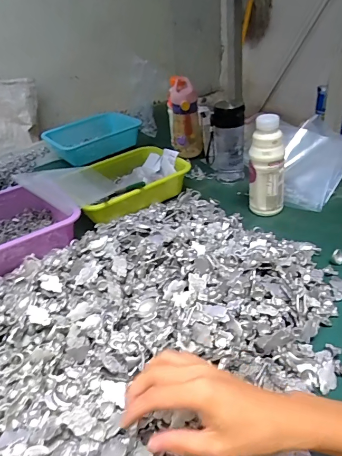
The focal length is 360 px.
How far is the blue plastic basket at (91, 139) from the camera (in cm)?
109.1
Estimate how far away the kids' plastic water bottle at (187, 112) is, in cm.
99.4
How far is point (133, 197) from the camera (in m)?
0.793
